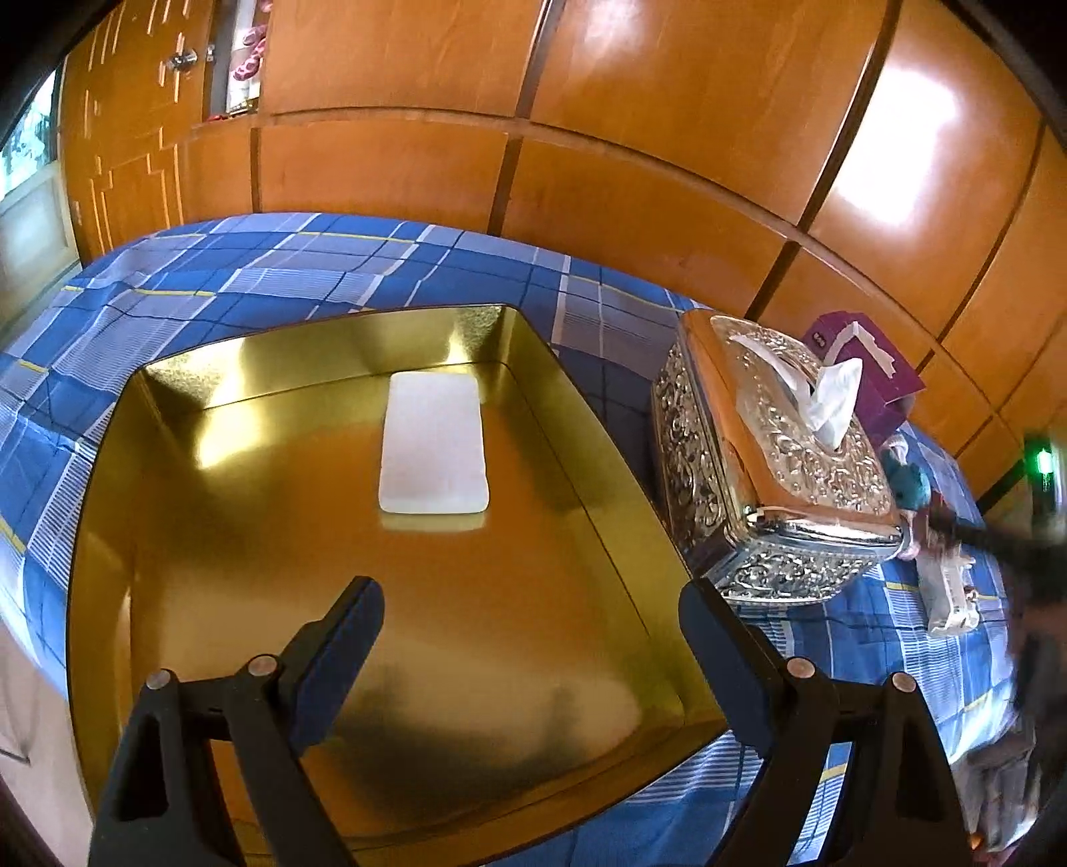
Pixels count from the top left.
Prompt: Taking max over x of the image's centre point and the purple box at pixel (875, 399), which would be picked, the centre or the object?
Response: the object

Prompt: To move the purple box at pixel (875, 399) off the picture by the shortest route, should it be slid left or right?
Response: right

